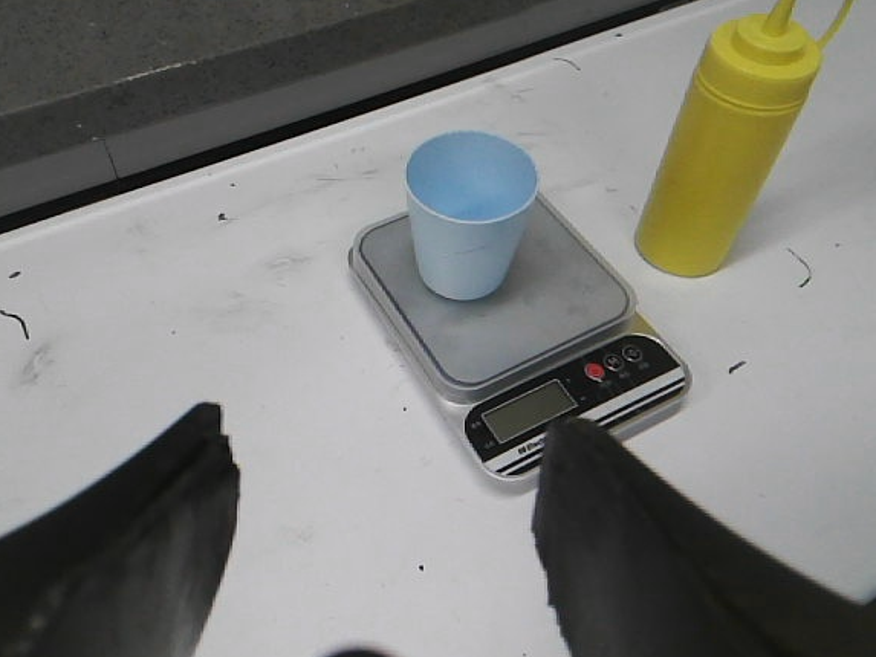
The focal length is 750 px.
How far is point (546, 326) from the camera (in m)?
0.453
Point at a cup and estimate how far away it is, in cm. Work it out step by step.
Position in the image: (471, 181)
Endpoints: (472, 132), (472, 298)
Size in the image = 298 - 132 = 166 px
True size ~ 9.9 cm
Depth = focal length * true size / size in the image = 750 * 9.9 / 166 = 44.7 cm
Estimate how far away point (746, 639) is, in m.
0.067
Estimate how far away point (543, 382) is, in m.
0.444
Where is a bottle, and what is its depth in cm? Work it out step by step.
Position in the image: (757, 69)
Endpoints: (691, 79), (790, 127)
Size in the image = sqrt((790 - 691)**2 + (127 - 79)**2) = 110 px
True size ~ 6.2 cm
Depth = focal length * true size / size in the image = 750 * 6.2 / 110 = 42.3 cm
